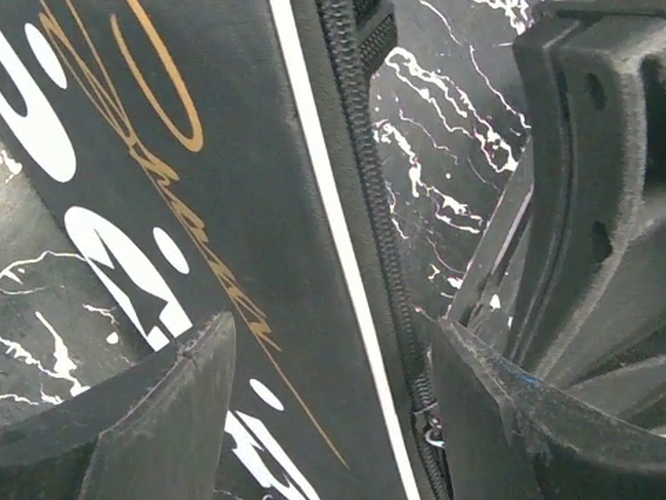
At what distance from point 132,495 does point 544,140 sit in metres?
0.120

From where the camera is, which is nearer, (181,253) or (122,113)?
(122,113)

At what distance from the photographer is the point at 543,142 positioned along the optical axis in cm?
14.8

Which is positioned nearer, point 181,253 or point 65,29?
point 65,29

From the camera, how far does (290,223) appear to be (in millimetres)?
138

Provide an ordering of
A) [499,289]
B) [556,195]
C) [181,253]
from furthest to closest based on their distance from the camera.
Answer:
[499,289] → [181,253] → [556,195]

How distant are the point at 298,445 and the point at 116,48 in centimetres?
16.2

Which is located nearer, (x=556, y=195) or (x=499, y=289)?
(x=556, y=195)

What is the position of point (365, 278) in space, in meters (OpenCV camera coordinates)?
(0.008, 0.006, 0.136)

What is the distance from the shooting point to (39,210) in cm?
29.1

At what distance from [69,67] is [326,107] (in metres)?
0.102

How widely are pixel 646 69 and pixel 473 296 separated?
350mm

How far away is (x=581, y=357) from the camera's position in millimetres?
149

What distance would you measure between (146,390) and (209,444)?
3.4cm

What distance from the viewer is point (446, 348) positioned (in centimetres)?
12.7

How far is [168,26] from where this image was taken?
12.8cm

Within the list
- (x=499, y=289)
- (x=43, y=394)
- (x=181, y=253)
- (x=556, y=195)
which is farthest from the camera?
(x=499, y=289)

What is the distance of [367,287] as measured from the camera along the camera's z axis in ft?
0.452

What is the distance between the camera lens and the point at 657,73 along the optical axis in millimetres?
106

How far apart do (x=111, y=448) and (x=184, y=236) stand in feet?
0.406

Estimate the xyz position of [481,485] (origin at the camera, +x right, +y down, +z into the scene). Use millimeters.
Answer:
(25, 39, 97)

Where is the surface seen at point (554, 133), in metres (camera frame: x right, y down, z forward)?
(0.052, -0.027, 0.140)

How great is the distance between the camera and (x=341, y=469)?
0.214 metres
